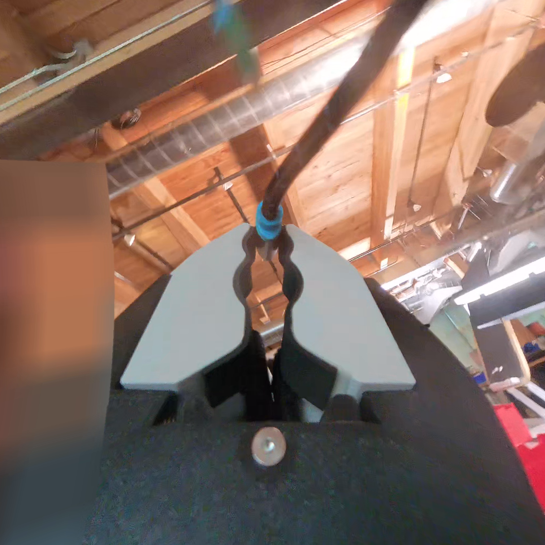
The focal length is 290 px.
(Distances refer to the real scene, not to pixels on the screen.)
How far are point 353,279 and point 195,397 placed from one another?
5.8 cm

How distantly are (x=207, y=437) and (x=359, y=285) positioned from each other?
2.39 inches

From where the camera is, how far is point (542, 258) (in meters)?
0.698

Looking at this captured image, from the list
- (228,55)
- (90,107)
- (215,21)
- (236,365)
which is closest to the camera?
(236,365)

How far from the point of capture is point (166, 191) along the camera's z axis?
284.1cm

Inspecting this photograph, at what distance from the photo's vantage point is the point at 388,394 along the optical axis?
65mm

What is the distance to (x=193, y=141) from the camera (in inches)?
69.83

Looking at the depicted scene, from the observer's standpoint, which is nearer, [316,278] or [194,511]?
[194,511]

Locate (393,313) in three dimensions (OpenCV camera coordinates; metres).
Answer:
(0.034, 0.011, 0.084)

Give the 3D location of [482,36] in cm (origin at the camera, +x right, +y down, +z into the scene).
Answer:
(213.4, -241.0, 276.2)

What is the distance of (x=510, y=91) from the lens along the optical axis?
135.8cm

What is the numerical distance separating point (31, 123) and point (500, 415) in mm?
2331

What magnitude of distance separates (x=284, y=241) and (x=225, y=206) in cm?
342.8

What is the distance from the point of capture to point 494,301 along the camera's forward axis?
2.584 feet

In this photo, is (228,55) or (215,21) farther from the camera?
(215,21)

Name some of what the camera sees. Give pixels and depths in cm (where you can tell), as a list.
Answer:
- black cable (346,94)
- ribbed metal duct (297,94): 176.1 cm

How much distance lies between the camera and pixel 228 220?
3624 millimetres

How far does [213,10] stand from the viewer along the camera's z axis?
1544mm
